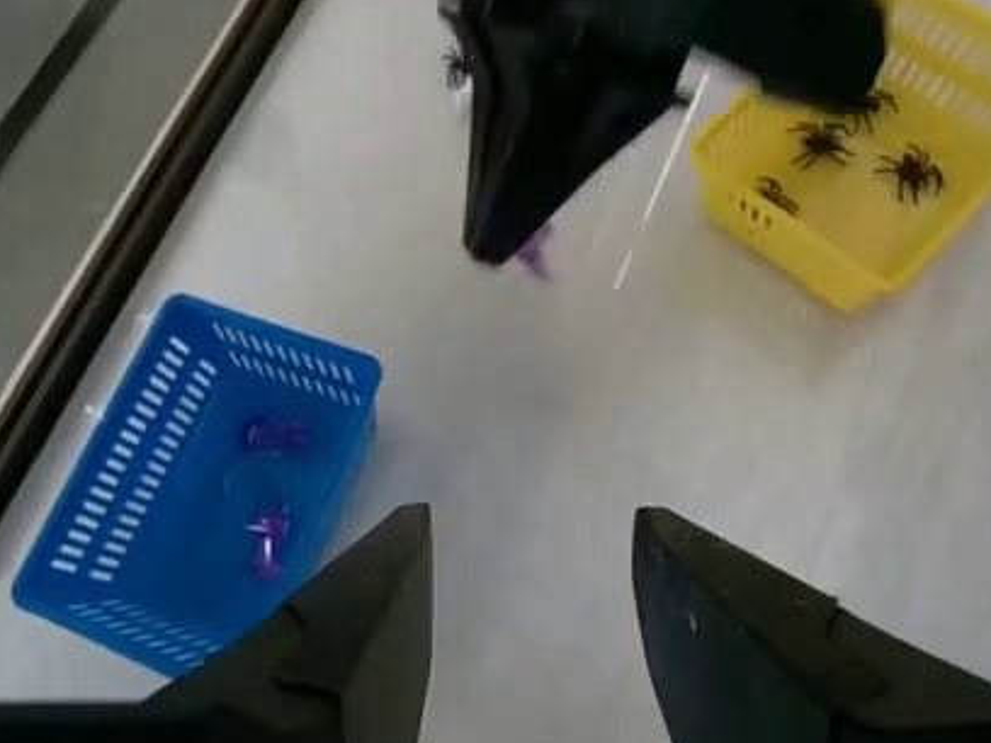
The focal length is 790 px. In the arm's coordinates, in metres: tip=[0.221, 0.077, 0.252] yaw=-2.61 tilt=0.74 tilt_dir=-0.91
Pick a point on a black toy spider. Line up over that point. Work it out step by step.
Black toy spider: at (822, 137)
Spot straight below the gripper: (558, 663)
Gap right in the picture ≈ 0.149 m
Gap up in the picture ≈ 0.261 m
Picture right, in the arm's axes = (cos(yaw), sin(yaw)) = (cos(-2.61), sin(-2.61)) = (-0.862, -0.507)
Picture up, in the arm's axes = (-sin(yaw), cos(yaw)) = (0.507, -0.862)
Move = gap right × picture right + gap up × picture up = 0.149 × (-0.862, -0.507) + 0.261 × (0.507, -0.862) = (0.004, -0.301) m
Goal = tip + move = (0.221, 0.077) + (0.004, -0.301) = (0.225, -0.224) m
Distance to move = √(0.004² + (-0.301)²) = 0.301 m
Lined up before moving (within 0.02 m)? 0.301 ≥ 0.02, so no
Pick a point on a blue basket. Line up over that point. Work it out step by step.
Blue basket: at (142, 576)
Spot straight below the gripper: (558, 663)
Gap right in the picture ≈ -0.198 m
Gap up in the picture ≈ 0.040 m
Picture right, in the arm's axes = (cos(yaw), sin(yaw)) = (cos(-2.61), sin(-2.61)) = (-0.862, -0.507)
Picture up, in the arm's axes = (-sin(yaw), cos(yaw)) = (0.507, -0.862)
Move = gap right × picture right + gap up × picture up = -0.198 × (-0.862, -0.507) + 0.040 × (0.507, -0.862) = (0.191, 0.066) m
Goal = tip + move = (0.221, 0.077) + (0.191, 0.066) = (0.412, 0.143) m
Distance to move = √(0.191² + 0.066²) = 0.202 m
Lined up before moving (within 0.02 m)? 0.202 ≥ 0.02, so no
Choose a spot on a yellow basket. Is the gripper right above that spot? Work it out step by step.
Yellow basket: at (982, 81)
Spot straight below the gripper: (558, 663)
Gap right in the picture ≈ 0.219 m
Gap up in the picture ≈ 0.267 m
Picture right, in the arm's axes = (cos(yaw), sin(yaw)) = (cos(-2.61), sin(-2.61)) = (-0.862, -0.507)
Picture up, in the arm's axes = (-sin(yaw), cos(yaw)) = (0.507, -0.862)
Move = gap right × picture right + gap up × picture up = 0.219 × (-0.862, -0.507) + 0.267 × (0.507, -0.862) = (-0.053, -0.341) m
Goal = tip + move = (0.221, 0.077) + (-0.053, -0.341) = (0.168, -0.264) m
Distance to move = √((-0.053)² + (-0.341)²) = 0.345 m
Lined up (within 0.02 m)? 0.345 ≥ 0.02, so no
